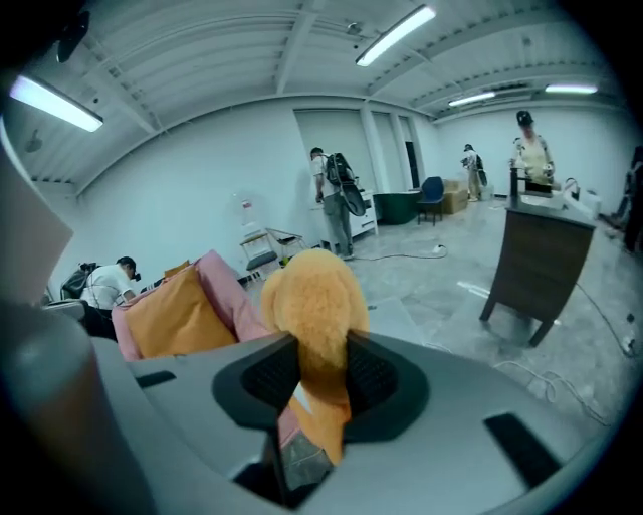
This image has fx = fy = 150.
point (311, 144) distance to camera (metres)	2.292
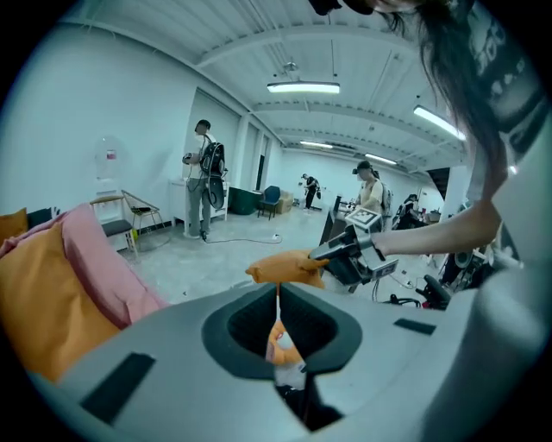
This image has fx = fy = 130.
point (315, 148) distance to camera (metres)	4.399
